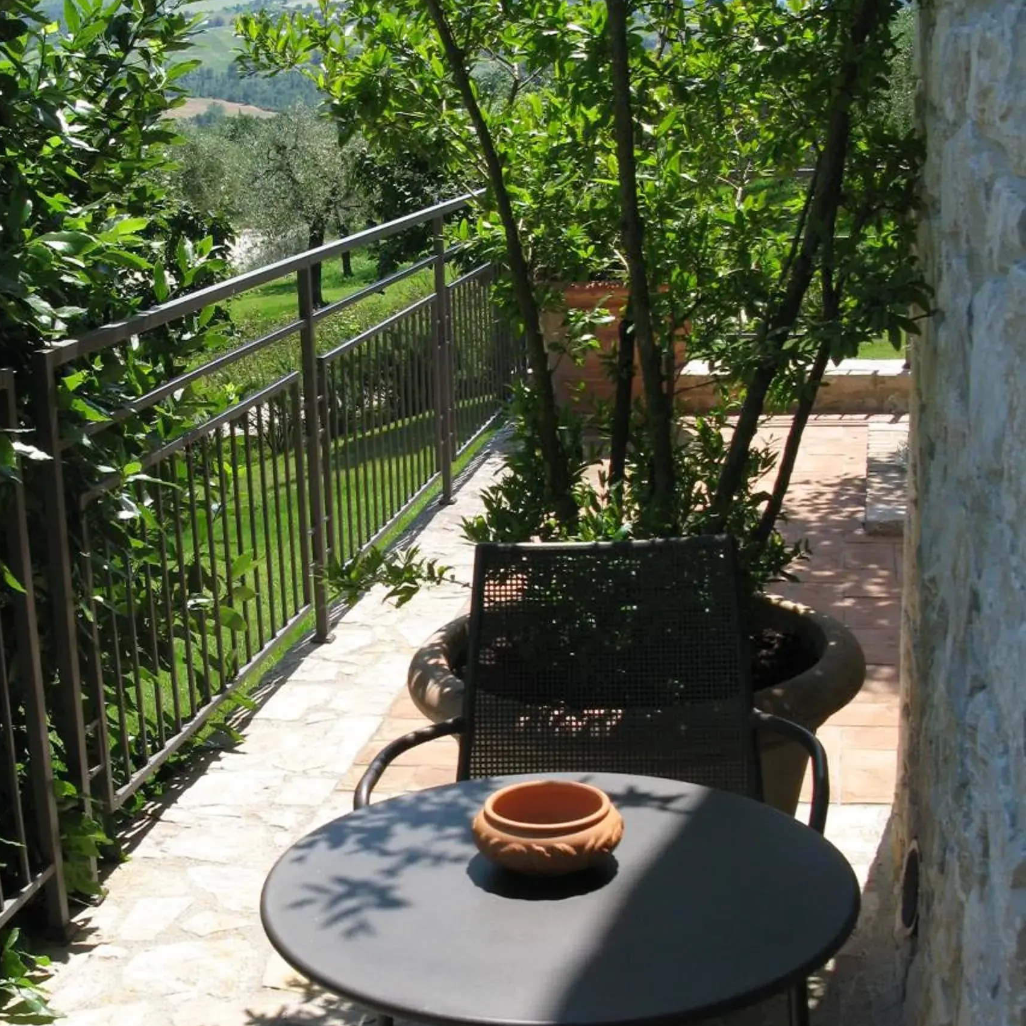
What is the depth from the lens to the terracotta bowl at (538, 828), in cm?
229.5
